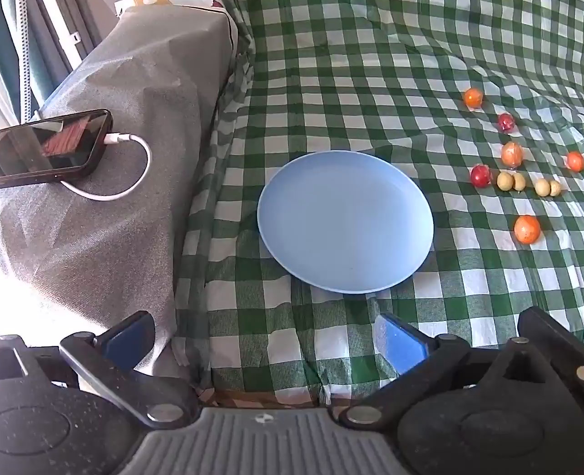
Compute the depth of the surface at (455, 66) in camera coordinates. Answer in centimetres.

I'd estimate 54.1 centimetres.

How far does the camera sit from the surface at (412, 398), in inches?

2.6 inches.

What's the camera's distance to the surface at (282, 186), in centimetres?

Approximately 39.9 centimetres.

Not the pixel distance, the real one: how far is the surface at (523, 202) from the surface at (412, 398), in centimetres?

47.1 centimetres or so.

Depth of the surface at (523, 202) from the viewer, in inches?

Close to 16.1 inches.

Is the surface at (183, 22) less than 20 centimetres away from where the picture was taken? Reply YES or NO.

NO

